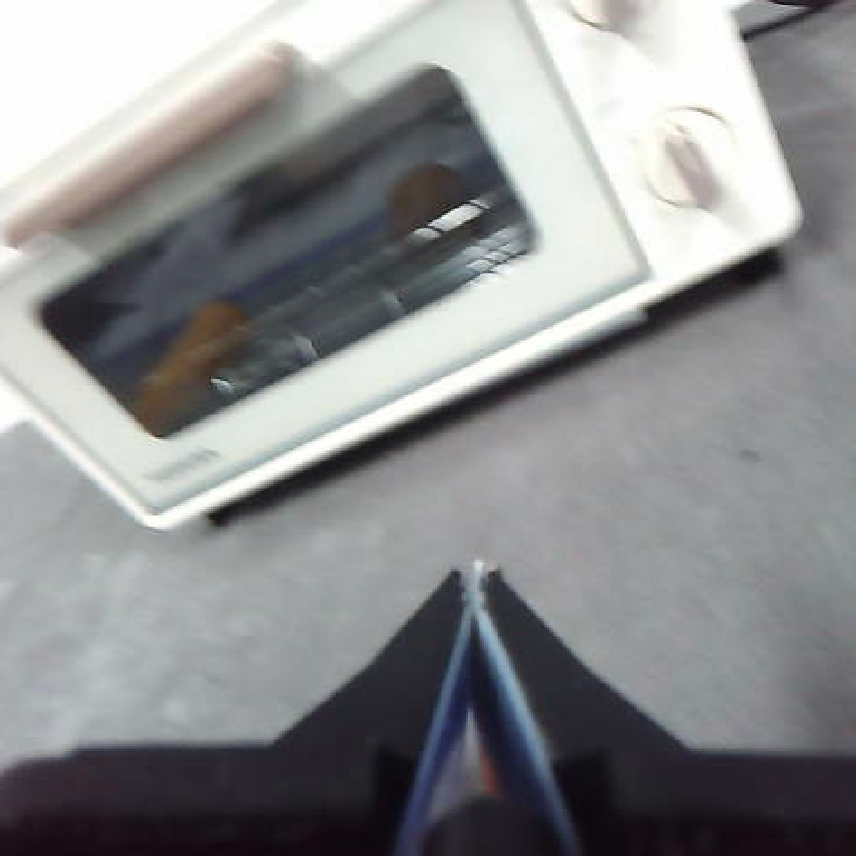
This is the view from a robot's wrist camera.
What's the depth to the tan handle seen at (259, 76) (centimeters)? 28.4
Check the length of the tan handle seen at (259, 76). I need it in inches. 5.1
